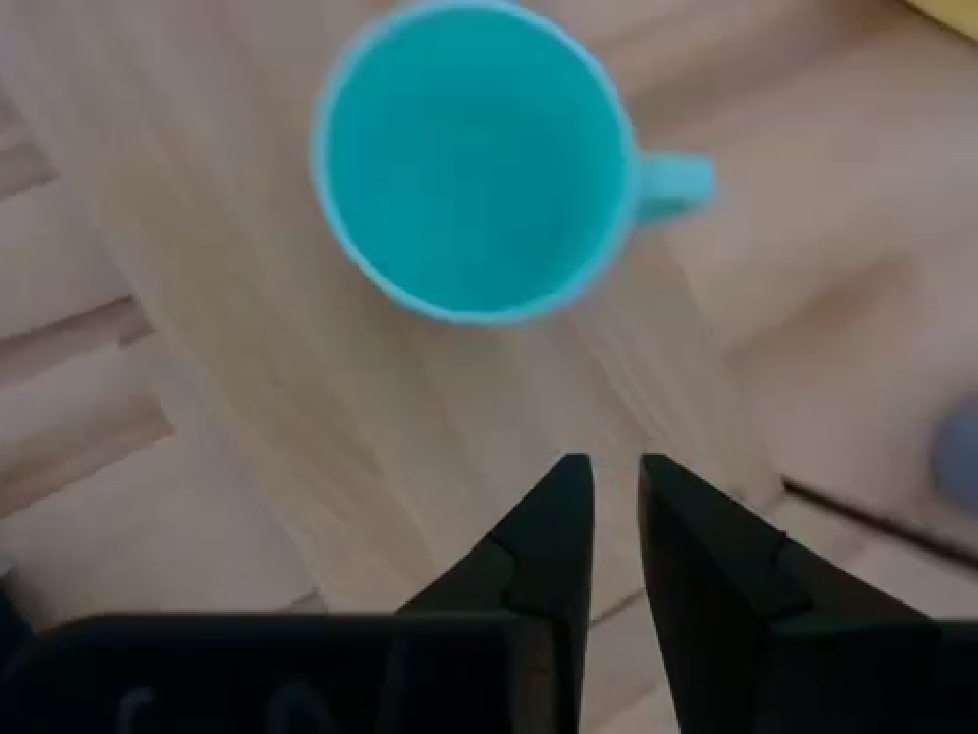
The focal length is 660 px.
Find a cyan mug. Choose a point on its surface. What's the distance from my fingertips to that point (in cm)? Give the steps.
Where the fingertips would meet: at (618, 489), depth ≈ 11.0 cm
Cyan mug: at (485, 182), depth ≈ 25.8 cm
Forward = object depth - fingertip depth = 25.8 - 11.0 = 14.8 cm
Right of the fingertips ≈ -3.8 cm
Down from the fingertips ≈ -9.4 cm
Distance = sqrt(forward^2 + right^2 + down^2) = sqrt(14.8^2 + (-3.8)^2 + (-9.4)^2) = 17.9 cm
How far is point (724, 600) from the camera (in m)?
0.066
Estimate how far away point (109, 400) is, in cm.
27.9
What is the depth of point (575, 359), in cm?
28.3
